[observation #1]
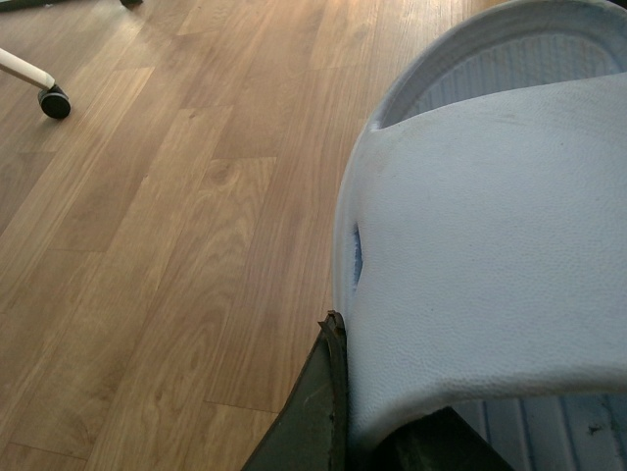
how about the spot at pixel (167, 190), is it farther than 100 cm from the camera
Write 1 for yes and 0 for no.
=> 0
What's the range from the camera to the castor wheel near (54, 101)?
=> 84.3 cm.
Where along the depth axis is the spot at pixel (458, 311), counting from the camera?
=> 6.2 cm.
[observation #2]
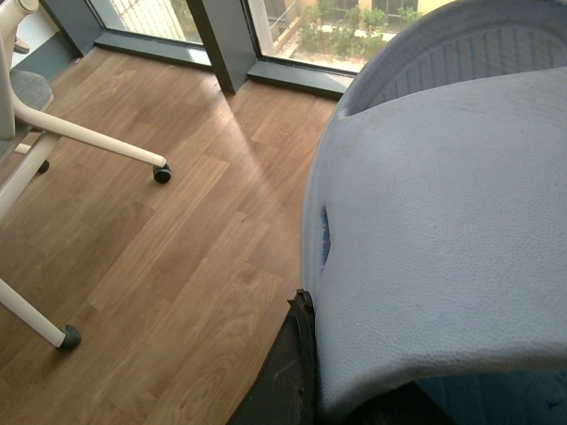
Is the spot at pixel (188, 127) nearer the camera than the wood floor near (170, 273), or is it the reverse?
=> The wood floor near (170, 273).
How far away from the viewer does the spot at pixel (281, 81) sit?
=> 119.6 cm.
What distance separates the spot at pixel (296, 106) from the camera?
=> 114.5 cm.
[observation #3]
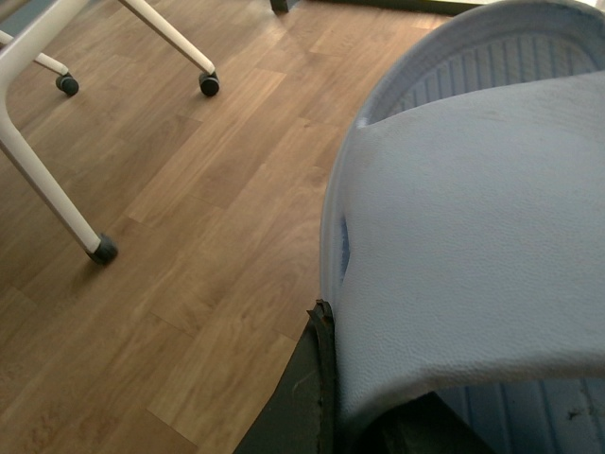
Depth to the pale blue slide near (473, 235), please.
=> 6.6 cm.
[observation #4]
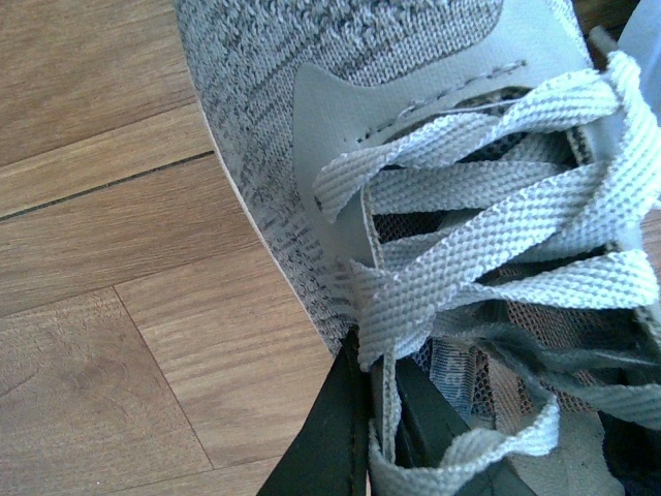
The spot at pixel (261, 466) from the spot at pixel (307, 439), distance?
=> 16.5 cm.
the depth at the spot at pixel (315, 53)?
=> 7.3 cm.
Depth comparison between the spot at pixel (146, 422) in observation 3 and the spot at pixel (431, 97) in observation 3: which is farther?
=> The spot at pixel (146, 422) in observation 3.
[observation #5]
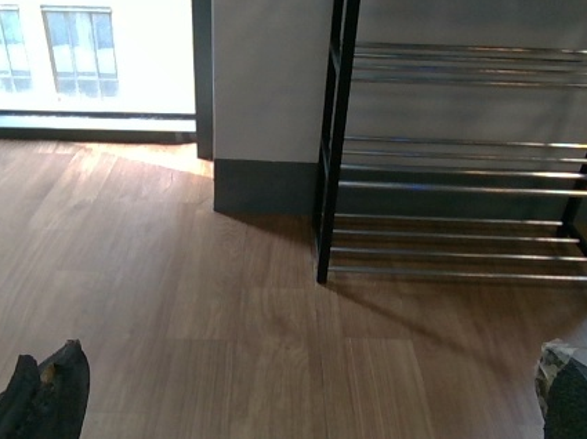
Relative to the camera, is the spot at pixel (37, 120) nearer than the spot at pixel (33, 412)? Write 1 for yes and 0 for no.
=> 0
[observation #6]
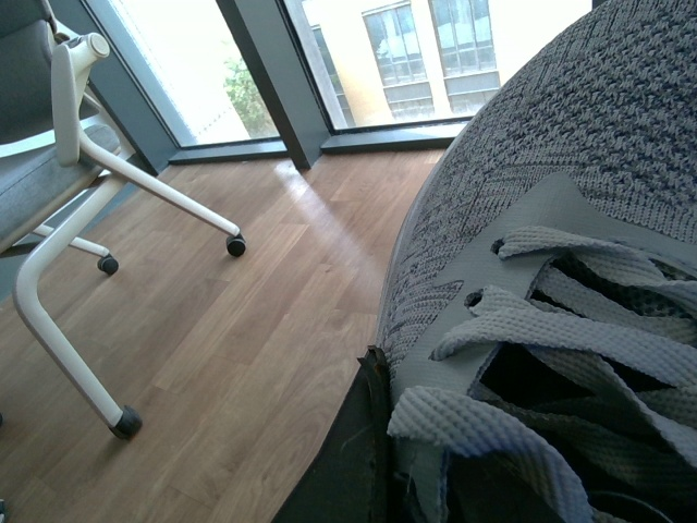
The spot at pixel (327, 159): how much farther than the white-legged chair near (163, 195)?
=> 59.8 cm.
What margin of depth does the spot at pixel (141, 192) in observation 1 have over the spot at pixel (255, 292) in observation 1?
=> 16.1 cm.
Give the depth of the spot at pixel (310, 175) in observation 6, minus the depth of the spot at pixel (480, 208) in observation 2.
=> 135.4 cm.
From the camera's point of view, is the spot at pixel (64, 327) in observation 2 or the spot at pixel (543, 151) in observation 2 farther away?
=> The spot at pixel (64, 327) in observation 2.
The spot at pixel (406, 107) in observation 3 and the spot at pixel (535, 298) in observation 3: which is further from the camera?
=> The spot at pixel (406, 107) in observation 3.
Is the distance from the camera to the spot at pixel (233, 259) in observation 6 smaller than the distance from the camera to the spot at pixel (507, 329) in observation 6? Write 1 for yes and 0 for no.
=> 0
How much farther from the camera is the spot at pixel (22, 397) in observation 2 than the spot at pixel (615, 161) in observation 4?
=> 73.9 cm.
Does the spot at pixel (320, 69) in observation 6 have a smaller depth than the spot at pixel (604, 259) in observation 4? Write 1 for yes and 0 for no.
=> 0
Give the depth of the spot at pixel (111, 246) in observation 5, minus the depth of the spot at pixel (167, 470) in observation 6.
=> 26.8 cm.
